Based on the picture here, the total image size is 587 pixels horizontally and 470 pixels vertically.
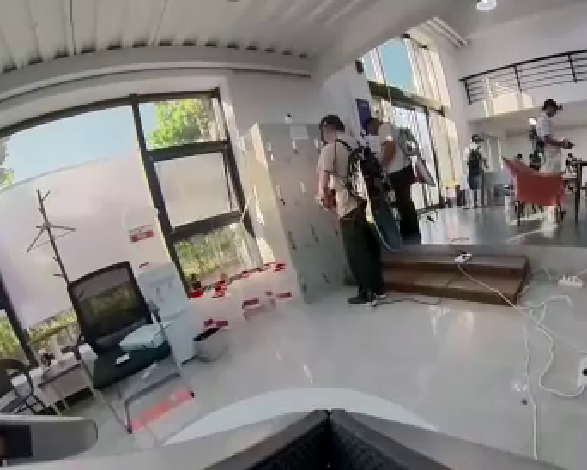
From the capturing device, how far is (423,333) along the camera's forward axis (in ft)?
4.73

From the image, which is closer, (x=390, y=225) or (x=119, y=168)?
(x=390, y=225)

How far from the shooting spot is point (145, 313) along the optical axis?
160.1 cm

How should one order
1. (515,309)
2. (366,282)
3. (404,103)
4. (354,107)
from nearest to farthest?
(515,309) < (366,282) < (354,107) < (404,103)

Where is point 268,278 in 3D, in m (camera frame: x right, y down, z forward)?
(-0.244, 0.414, 2.472)

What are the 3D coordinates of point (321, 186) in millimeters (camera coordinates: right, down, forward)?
(225, -402, 2130)

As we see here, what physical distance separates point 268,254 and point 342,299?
943 millimetres

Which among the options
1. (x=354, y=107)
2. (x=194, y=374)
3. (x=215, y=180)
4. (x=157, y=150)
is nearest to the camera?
(x=194, y=374)

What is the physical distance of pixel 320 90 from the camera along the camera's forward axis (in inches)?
133.45

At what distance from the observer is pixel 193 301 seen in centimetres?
209.1

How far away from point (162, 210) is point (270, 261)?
1.22 meters

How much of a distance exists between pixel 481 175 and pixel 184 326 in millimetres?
5528

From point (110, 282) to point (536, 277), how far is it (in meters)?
3.29

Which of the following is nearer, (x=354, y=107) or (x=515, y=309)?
(x=515, y=309)

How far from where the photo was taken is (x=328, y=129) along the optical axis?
2.09 meters

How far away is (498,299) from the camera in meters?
1.47

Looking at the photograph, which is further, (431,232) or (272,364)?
(431,232)

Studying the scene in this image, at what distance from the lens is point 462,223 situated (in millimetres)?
3137

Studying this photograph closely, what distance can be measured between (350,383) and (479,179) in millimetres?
5054

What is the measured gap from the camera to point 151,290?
185.3 centimetres

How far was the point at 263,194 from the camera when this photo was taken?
8.474 feet

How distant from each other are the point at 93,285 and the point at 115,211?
991mm

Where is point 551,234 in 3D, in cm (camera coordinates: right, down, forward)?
(249.9, -13.9, 183.3)
